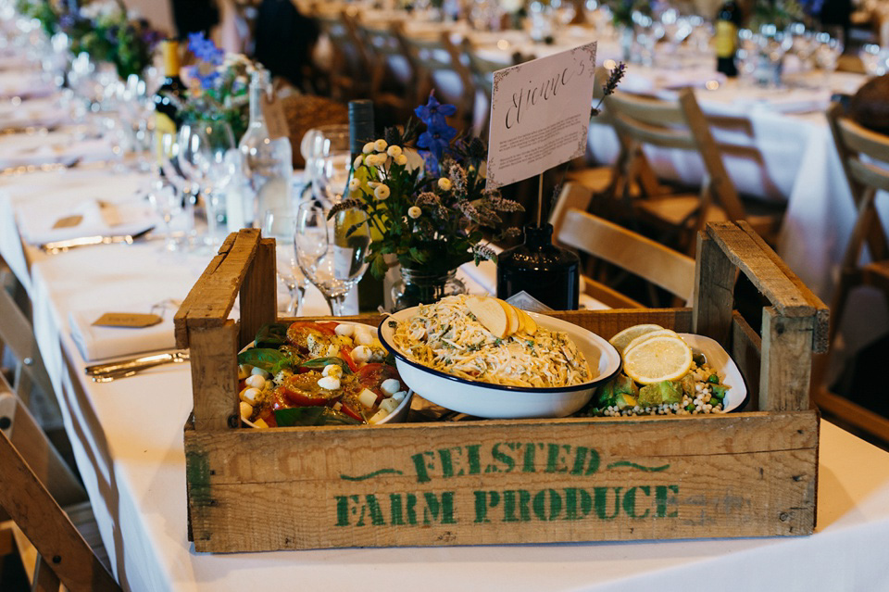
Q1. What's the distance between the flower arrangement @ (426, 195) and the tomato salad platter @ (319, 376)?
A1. 0.8 feet

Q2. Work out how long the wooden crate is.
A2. 2.0 feet

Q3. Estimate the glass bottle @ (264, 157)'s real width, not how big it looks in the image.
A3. 0.3 feet

